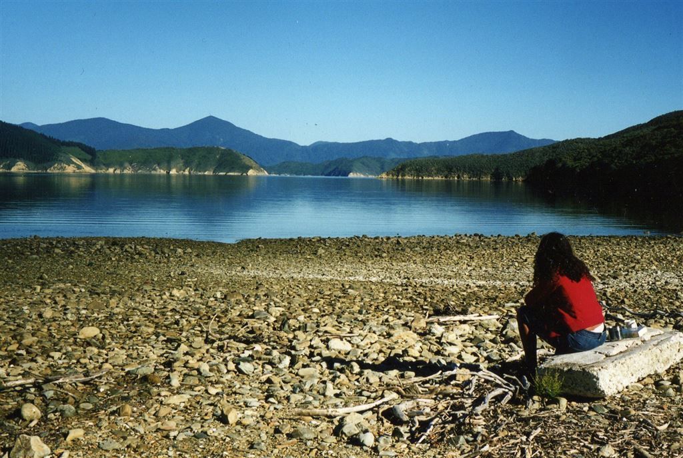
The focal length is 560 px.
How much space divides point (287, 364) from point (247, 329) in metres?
2.01

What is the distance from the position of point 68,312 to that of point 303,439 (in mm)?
6245

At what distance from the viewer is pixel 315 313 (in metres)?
10.8

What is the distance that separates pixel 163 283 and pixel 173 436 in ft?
29.9

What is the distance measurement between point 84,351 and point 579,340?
6.49m

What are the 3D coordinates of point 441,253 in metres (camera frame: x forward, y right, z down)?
(22.67, 4.06, 0.98)

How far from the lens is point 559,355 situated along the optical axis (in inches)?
265

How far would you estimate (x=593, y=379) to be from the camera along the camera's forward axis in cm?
612

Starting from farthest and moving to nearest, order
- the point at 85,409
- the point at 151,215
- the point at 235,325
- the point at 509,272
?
the point at 151,215
the point at 509,272
the point at 235,325
the point at 85,409

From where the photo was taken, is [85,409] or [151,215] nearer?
[85,409]

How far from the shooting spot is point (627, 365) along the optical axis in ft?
21.5

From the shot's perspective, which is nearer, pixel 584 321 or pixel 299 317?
pixel 584 321

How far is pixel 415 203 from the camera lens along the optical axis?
76562mm

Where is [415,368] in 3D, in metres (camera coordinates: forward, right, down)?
(7.57, 1.01, 1.89)

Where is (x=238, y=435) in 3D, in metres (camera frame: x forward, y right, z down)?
(5.33, -0.99, 1.98)

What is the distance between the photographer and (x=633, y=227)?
42281 millimetres

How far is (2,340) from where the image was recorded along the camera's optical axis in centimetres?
795

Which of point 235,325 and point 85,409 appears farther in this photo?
point 235,325

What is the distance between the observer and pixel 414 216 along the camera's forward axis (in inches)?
2121

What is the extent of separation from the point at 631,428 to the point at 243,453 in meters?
3.80

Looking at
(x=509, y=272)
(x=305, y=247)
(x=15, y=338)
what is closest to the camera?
(x=15, y=338)

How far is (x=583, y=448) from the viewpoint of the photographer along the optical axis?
17.1 ft

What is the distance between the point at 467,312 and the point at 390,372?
434cm
